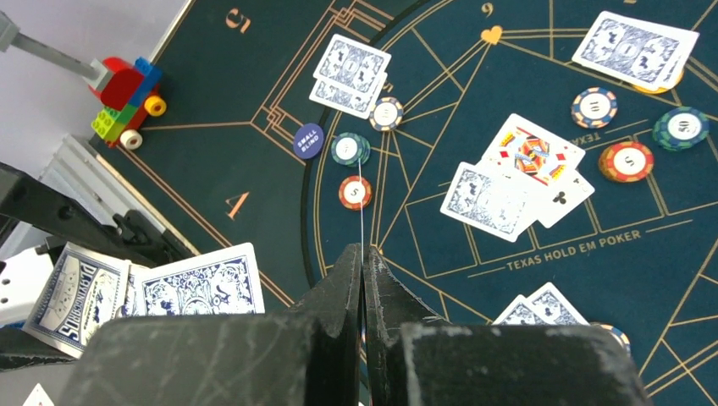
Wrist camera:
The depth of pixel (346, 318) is 3.0 inches.
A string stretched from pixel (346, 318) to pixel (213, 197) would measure 19.3 inches.
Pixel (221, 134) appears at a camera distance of 20.7 inches.
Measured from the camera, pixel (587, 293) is 14.8 inches away.
